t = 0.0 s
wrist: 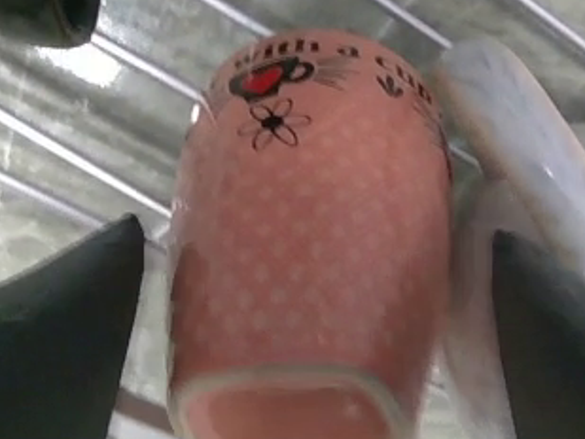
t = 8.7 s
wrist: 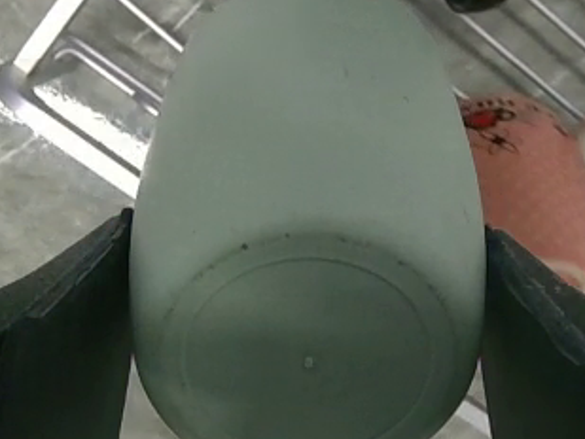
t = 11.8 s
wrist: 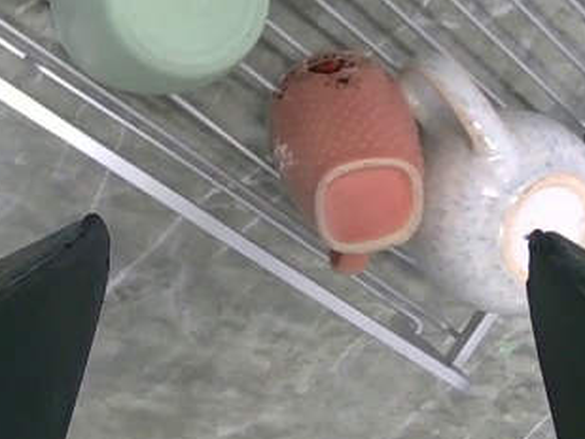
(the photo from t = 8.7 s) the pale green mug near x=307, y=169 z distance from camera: 112 millimetres
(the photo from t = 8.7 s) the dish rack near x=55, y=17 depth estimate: 243 millimetres
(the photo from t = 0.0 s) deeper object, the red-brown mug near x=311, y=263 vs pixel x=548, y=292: the red-brown mug near x=311, y=263
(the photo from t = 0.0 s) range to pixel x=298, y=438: 138 millimetres
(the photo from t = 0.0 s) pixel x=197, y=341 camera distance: 133 millimetres
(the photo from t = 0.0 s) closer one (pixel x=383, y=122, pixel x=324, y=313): pixel x=324, y=313
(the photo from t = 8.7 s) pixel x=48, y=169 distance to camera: 329 millimetres
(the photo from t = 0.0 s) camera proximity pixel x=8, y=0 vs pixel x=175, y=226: pixel x=8, y=0
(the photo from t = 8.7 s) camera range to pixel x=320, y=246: 107 millimetres
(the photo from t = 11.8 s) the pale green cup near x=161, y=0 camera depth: 225 millimetres
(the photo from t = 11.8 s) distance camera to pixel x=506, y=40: 433 millimetres
